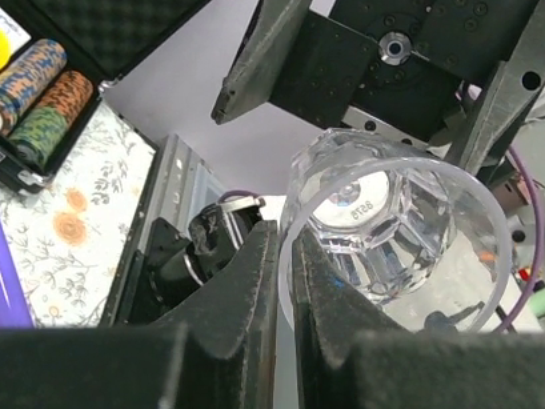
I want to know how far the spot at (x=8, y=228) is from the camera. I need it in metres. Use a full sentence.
The spot at (x=8, y=228) appears at a camera distance of 0.47 m.

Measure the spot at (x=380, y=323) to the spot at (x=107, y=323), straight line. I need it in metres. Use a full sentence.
The spot at (x=107, y=323) lies at a distance from the spot at (x=380, y=323) of about 0.47 m.

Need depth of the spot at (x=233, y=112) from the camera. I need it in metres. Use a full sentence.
The spot at (x=233, y=112) is at a depth of 0.20 m.

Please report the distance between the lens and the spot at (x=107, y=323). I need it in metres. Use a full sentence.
In this image, the depth of the spot at (x=107, y=323) is roughly 0.51 m.

